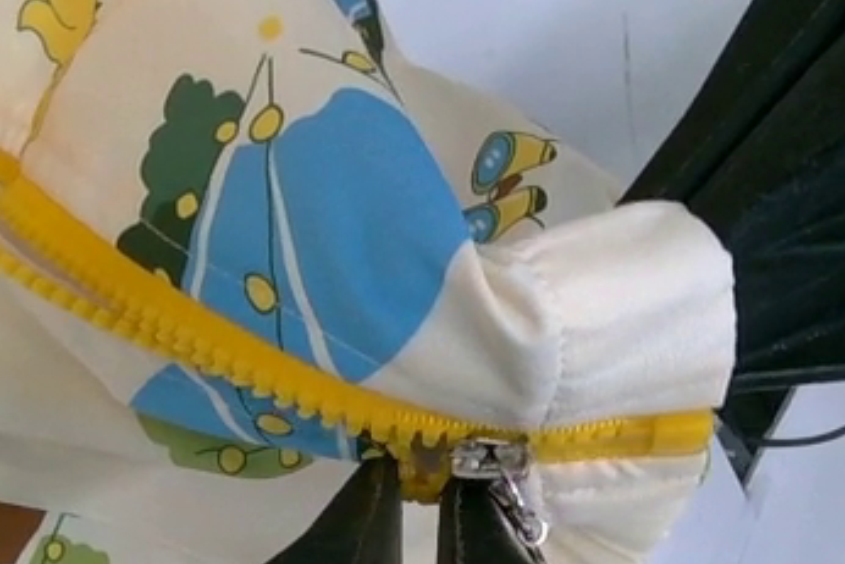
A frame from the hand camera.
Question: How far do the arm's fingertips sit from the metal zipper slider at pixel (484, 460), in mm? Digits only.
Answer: 22

